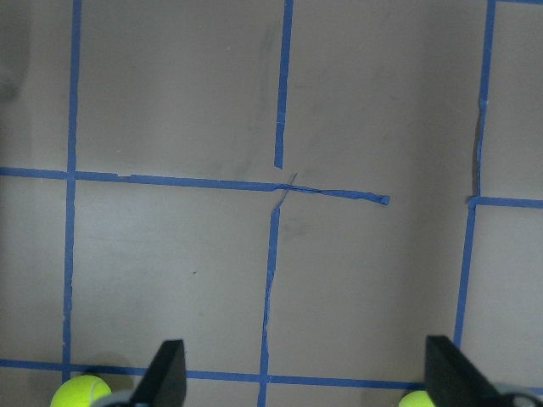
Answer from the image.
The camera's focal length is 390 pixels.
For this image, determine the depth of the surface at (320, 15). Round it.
45 centimeters
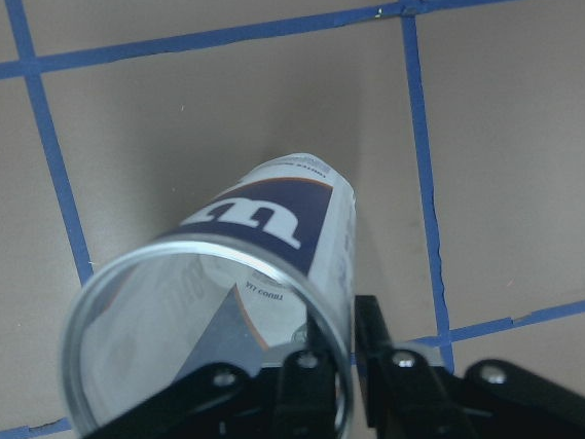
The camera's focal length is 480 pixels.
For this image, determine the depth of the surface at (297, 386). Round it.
10 centimeters
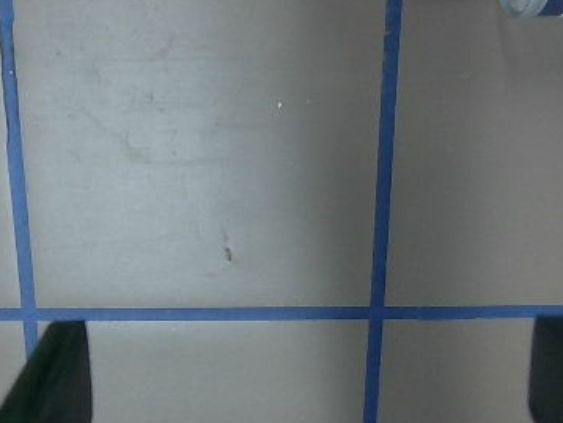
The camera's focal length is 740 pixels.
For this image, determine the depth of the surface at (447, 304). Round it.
52 centimeters
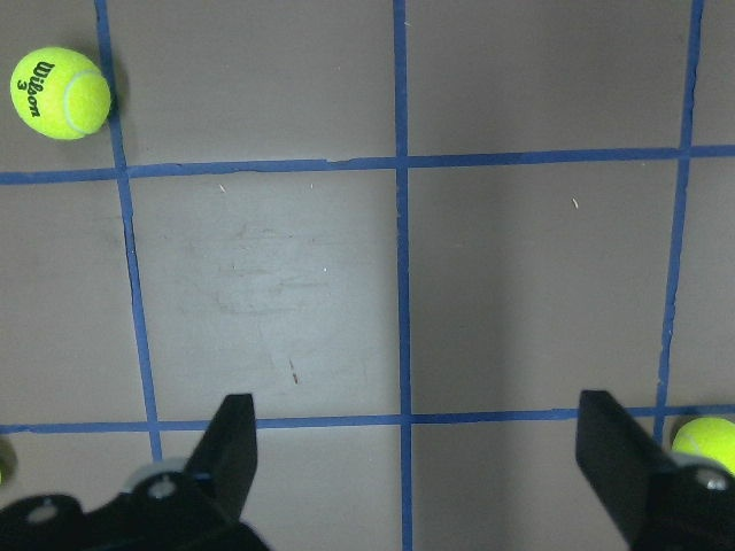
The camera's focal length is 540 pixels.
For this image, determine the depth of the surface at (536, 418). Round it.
51 centimeters
